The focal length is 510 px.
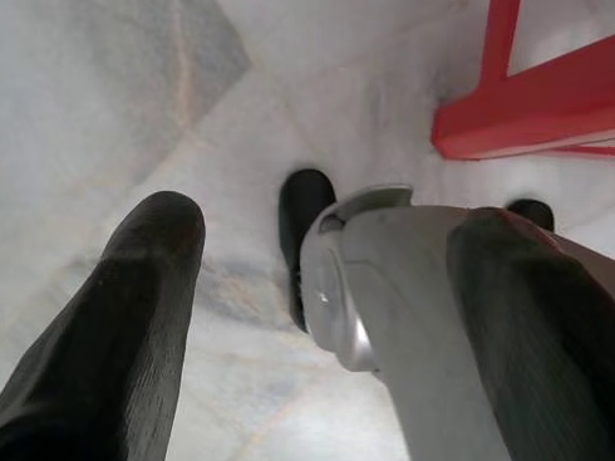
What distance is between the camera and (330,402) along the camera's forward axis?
66.2 cm

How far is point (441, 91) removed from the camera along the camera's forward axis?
2.020 feet

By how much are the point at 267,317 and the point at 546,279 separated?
0.58 meters

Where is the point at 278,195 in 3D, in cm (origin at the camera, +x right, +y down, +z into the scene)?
(-3.6, -4.3, 61.9)

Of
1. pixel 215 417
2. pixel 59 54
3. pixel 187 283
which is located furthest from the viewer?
pixel 215 417

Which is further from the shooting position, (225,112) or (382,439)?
(382,439)

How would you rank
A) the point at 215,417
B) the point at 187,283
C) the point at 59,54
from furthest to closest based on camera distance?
the point at 215,417, the point at 59,54, the point at 187,283

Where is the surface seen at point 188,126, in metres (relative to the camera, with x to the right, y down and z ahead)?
(-0.142, -0.125, 0.599)

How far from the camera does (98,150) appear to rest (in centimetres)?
59.5

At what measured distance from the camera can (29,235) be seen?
0.60 metres

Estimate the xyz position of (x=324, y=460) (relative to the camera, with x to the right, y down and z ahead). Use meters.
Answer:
(0.021, 0.294, 0.673)

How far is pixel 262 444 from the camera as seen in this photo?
66.1cm

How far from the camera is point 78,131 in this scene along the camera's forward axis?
1.934 ft

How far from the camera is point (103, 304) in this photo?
63 millimetres

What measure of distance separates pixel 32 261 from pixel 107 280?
0.62 m

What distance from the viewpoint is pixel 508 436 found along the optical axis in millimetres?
84

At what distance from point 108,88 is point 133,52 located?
5.2 centimetres

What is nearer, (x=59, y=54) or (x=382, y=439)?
(x=59, y=54)

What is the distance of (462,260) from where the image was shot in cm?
10.0

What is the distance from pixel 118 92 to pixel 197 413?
40.5 centimetres

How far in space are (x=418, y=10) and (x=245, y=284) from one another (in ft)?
1.28

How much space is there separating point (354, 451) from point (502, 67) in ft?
1.62
